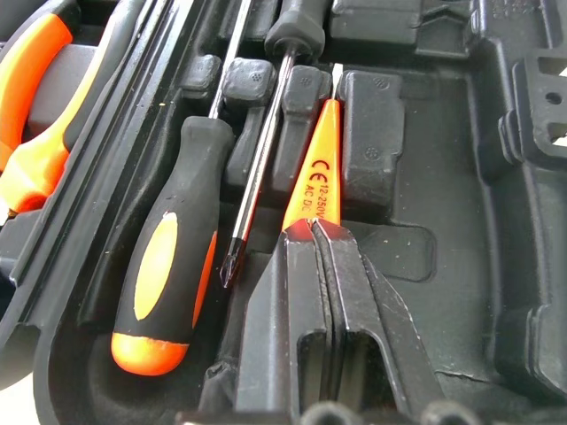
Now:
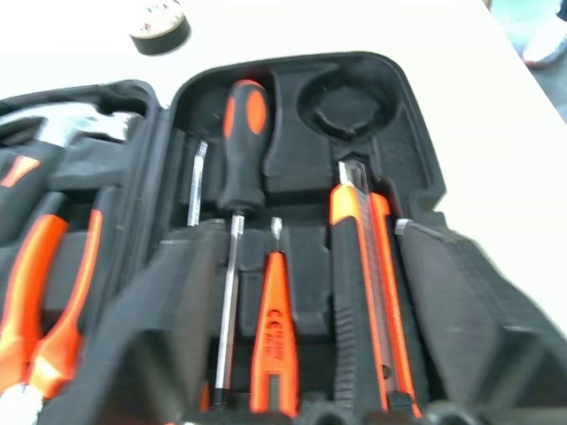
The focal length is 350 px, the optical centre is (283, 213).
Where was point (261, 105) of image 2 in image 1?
out of view
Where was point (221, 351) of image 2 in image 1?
[243, 199]
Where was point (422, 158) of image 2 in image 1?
[544, 19]
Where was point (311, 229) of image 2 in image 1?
[383, 77]
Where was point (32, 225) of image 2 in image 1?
[29, 21]
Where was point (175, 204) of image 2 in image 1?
[212, 31]
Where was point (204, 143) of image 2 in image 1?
out of view
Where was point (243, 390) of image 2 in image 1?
[259, 251]
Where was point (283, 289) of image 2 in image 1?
[336, 140]
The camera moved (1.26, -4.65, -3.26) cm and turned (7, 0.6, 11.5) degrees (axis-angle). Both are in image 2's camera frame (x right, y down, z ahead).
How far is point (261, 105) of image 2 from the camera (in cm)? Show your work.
In image 1: out of view, so can't triangulate
Depth by eye ≈ 19.9 cm
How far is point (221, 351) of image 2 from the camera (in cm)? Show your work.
In image 1: (243, 199)
Lens distortion: small
With the camera's turn undone = (243, 199) rotated by (-7, -0.6, -11.5) degrees = (241, 250)
Disparity in y = 250 − 351 = -101 px
Pixels from centre = 250 − 213 = 37 px
Depth = (focal length × move down − pixels from centre × move ahead) / disparity = (350 × (-4.65) − 37 × (-3.26)) / (-101) = (-1627.5 − (-120.62)) / (-101) = -1506.88 / (-101) = 14.9 cm
